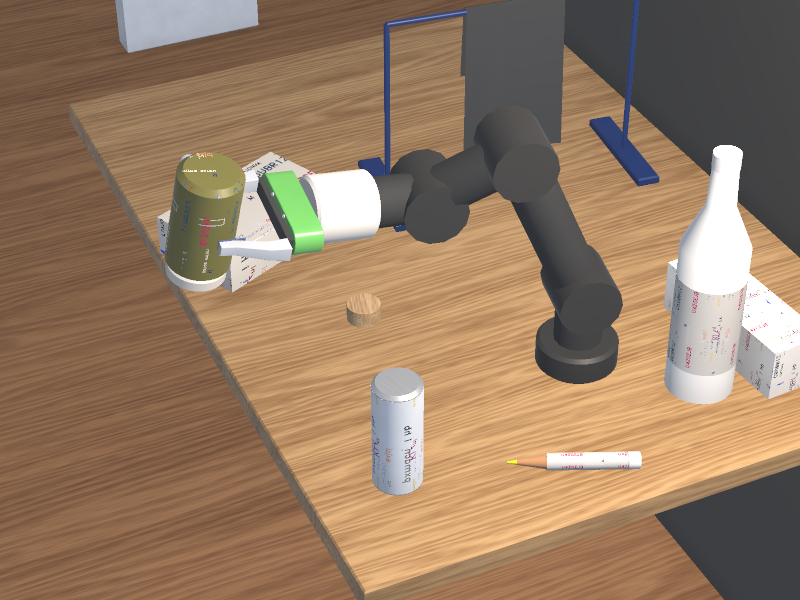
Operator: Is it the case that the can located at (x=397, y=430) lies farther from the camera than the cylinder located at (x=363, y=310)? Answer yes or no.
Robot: No
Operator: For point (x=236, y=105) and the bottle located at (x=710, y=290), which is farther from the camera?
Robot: Point (x=236, y=105)
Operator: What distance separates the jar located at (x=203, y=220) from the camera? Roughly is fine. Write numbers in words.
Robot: One hundred seventy-three centimetres
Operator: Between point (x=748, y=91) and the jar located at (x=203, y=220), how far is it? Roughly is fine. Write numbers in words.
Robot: Seventy-eight centimetres
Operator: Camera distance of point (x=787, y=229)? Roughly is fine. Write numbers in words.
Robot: Two hundred seventeen centimetres
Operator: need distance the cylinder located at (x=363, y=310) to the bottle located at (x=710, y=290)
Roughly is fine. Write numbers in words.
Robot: Forty-two centimetres
